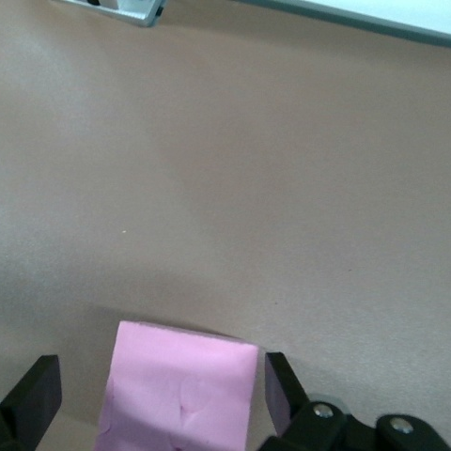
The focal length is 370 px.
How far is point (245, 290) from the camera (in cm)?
20.9
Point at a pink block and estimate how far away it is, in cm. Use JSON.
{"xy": [179, 387], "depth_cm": 14.5}
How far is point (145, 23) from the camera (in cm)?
25.4
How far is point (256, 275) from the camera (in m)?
0.21
